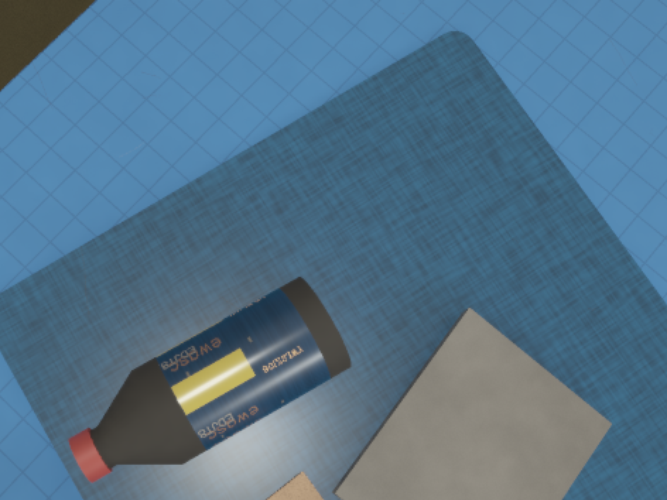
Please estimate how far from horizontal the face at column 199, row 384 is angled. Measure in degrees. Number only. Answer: 2
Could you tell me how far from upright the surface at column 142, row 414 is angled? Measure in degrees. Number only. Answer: 60
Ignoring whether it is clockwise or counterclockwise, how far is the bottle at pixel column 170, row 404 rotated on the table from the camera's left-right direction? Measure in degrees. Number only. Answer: 31
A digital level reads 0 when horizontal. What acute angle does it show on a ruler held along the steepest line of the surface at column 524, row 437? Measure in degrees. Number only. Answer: 11
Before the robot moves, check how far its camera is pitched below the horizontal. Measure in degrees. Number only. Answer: 76
